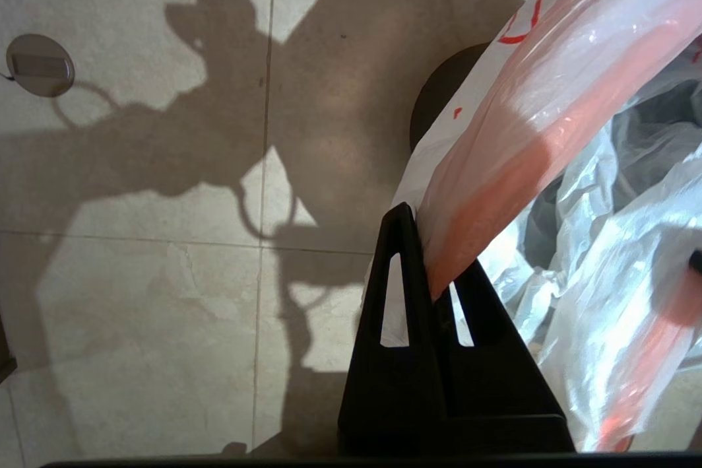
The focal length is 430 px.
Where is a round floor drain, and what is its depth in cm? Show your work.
Position in the image: (40, 65)
Edge pixels: (25, 90), (55, 41)
Size in pixels = √((55 - 25)² + (90 - 41)²) = 57 px
Real size ≈ 6.2 cm
Distance = focal length × real size / size in pixels = 430 × 6.2 / 57 = 46.8 cm
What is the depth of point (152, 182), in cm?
50.1
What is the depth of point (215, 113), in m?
0.484
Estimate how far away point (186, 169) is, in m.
0.501
